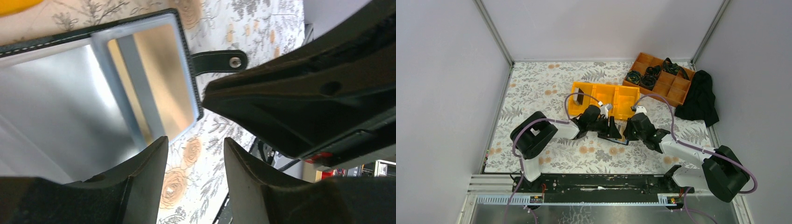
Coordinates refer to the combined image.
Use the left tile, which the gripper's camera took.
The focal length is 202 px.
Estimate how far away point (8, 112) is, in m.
0.097
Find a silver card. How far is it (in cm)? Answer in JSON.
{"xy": [56, 102], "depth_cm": 11.1}
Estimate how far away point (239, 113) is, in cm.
14.2
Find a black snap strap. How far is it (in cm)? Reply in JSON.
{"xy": [217, 60], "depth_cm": 19.1}
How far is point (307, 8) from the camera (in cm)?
52.0
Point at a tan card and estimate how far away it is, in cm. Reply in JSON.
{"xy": [163, 79], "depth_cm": 15.4}
